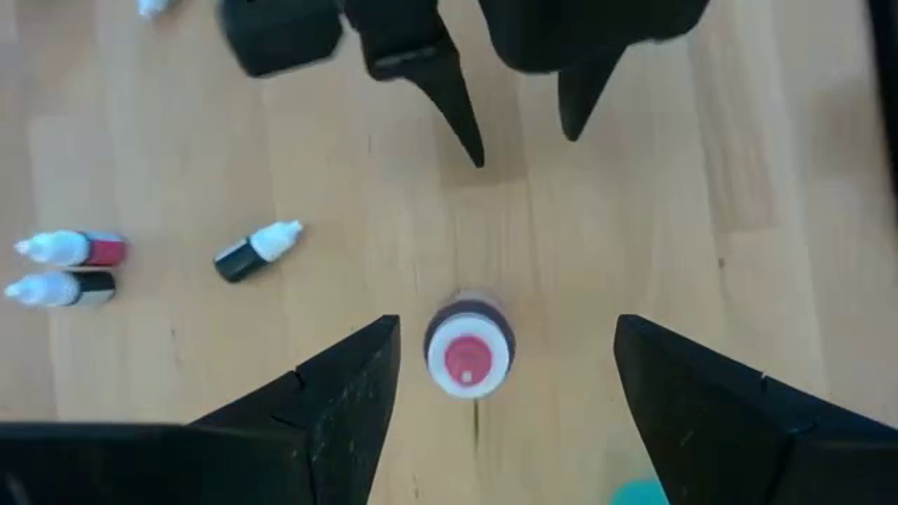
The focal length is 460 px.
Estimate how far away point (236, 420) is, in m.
0.06
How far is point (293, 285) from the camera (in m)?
0.25
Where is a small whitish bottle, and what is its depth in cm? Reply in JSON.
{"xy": [267, 244], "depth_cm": 23.6}
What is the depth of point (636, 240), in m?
0.24
